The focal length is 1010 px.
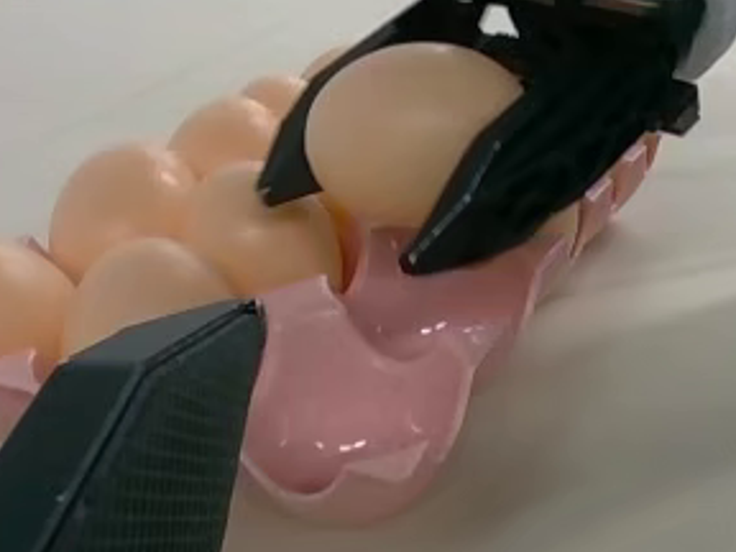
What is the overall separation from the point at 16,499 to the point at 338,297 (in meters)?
0.174

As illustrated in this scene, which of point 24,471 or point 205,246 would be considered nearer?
point 24,471

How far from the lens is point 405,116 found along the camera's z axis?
220mm

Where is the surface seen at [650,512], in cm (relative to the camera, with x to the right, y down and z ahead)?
(6.4, 5.4, 22.1)

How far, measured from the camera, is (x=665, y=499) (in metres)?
0.225

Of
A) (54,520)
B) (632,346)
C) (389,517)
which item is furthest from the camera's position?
(632,346)

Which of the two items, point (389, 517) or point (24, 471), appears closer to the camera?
point (24, 471)

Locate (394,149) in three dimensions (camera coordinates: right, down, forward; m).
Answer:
(0.006, -0.028, 0.221)

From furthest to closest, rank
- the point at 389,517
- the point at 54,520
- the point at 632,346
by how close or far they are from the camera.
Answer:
the point at 632,346, the point at 389,517, the point at 54,520

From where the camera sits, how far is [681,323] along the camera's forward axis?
29.6 cm

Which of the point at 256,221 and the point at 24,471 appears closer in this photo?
the point at 24,471

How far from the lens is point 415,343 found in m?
0.237

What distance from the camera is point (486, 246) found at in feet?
0.701

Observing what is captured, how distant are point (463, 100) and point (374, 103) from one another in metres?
0.020

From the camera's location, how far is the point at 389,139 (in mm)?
221

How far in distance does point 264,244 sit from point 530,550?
0.093 metres

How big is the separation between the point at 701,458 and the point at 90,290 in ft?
0.486

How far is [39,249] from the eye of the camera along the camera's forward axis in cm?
26.5

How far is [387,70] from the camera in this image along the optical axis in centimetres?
22.5

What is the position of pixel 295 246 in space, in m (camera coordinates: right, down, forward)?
(-0.016, -0.007, 0.243)

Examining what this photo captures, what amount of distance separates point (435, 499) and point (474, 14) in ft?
0.393

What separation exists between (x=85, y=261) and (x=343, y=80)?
0.080 meters

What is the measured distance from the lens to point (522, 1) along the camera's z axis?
0.780 ft
